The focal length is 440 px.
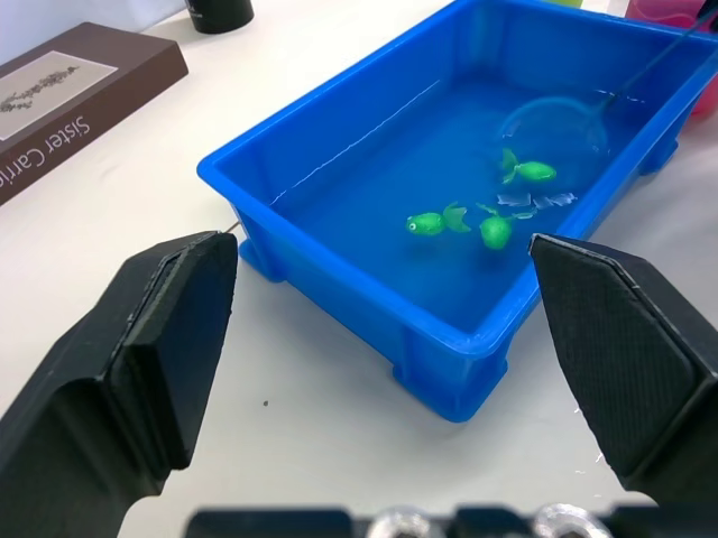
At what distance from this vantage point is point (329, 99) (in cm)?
26.3

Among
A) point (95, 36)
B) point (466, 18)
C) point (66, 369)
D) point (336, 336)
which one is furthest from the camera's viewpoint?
point (95, 36)

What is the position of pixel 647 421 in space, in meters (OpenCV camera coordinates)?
(0.042, 0.022, 0.061)

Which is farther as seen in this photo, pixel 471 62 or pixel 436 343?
pixel 471 62

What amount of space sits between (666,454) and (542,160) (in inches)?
9.84

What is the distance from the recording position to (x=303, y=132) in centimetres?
26.2

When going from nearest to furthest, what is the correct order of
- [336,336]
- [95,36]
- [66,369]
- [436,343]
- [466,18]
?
1. [66,369]
2. [436,343]
3. [336,336]
4. [466,18]
5. [95,36]

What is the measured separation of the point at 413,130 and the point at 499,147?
65 mm

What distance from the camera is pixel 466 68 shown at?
1.125 feet

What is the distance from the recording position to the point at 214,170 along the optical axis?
0.222m

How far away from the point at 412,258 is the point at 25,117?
35.9cm

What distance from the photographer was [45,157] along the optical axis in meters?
0.361

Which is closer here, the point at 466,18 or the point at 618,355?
the point at 618,355

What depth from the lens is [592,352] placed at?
7.3 centimetres

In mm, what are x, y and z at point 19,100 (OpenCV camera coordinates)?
(-308, -153, 385)

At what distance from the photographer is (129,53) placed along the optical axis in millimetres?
421

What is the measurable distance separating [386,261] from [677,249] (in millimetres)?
163

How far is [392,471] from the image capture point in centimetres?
18.4

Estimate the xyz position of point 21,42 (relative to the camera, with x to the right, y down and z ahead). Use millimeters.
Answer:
(-369, -249, 464)

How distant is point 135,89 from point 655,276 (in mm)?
466

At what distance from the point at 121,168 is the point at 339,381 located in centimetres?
28.3

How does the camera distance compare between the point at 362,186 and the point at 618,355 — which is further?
the point at 362,186

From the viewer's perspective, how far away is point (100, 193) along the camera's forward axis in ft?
1.131
